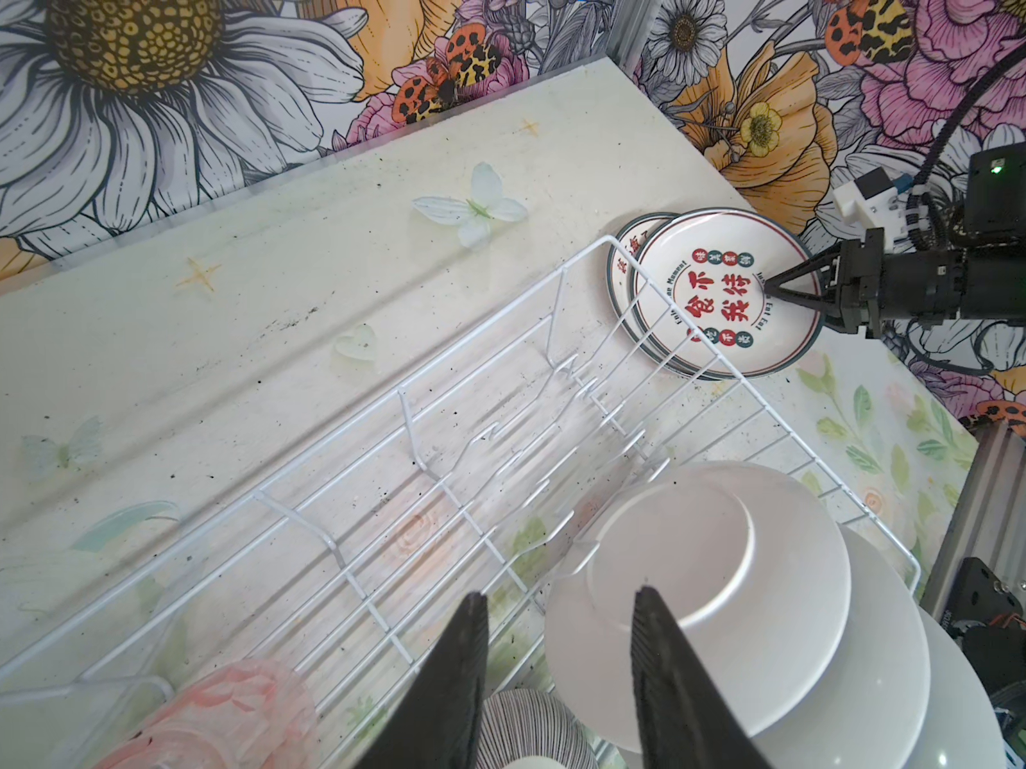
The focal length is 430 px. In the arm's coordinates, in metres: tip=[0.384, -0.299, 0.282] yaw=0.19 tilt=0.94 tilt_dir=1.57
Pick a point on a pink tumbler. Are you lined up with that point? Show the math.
Pink tumbler: pixel (229, 712)
Where the gripper would land if lowered vertically: (469, 603)
Offset right in the picture: about -0.116 m
Offset up in the picture: about -0.042 m
Picture right, in the arm's axes = (cos(yaw), sin(yaw)) = (cos(0.19), sin(0.19)) = (0.982, 0.189)
Picture up, in the arm's axes = (-sin(yaw), cos(yaw)) = (-0.189, 0.982)
Move = offset right * picture right + offset up * picture up = -0.116 * (0.982, 0.189) + (-0.042) * (-0.189, 0.982) = (-0.106, -0.063) m
Target = tip + move = (0.384, -0.299) + (-0.106, -0.063) = (0.278, -0.362) m
Distance to move = sqrt((-0.106)^2 + (-0.063)^2) = 0.123 m
Lined up (within 0.02 m)? 0.123 >= 0.02, so no
